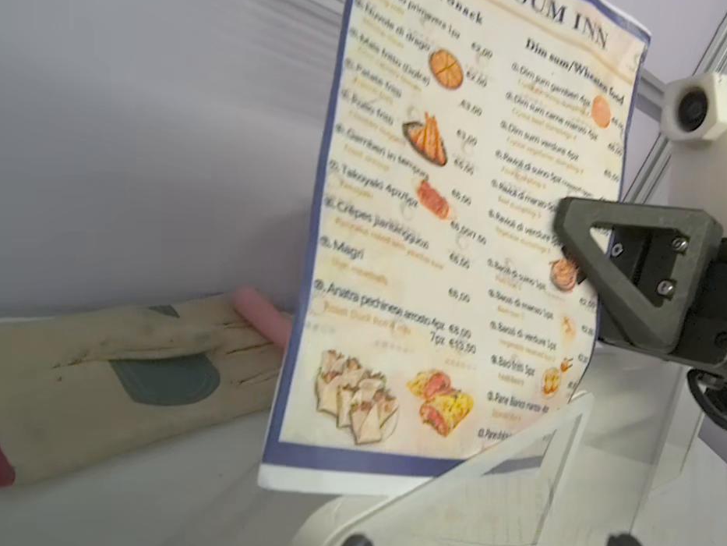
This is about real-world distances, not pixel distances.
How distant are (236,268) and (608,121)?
17.31 inches

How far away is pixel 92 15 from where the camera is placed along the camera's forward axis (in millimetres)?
429

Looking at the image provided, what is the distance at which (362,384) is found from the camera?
177mm

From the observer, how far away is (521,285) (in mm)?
202

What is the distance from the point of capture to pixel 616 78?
0.219m

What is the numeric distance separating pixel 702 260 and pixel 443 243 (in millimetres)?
130

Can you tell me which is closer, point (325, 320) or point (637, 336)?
point (325, 320)

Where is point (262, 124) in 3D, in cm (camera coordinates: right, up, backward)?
(-8.5, 12.8, -52.0)

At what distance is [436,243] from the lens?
0.189 metres

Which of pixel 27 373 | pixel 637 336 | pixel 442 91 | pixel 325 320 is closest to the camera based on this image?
pixel 325 320

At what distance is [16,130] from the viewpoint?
451 mm

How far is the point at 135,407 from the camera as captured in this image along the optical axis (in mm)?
434

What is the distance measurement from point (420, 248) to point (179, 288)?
0.429 metres

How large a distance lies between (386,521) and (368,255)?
0.078m

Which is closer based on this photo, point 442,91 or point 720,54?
point 442,91

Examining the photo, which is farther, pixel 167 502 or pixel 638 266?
pixel 167 502

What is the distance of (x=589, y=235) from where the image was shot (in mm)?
209

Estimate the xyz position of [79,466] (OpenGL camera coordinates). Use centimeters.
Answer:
(-17.0, -11.4, -39.0)

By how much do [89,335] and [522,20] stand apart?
399 millimetres

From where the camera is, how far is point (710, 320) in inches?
8.05

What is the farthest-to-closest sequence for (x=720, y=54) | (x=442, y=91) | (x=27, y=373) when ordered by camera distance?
(x=720, y=54)
(x=27, y=373)
(x=442, y=91)

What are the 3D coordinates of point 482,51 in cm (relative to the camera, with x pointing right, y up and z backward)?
(4.8, 8.2, -20.2)

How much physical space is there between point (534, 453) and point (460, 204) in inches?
4.08
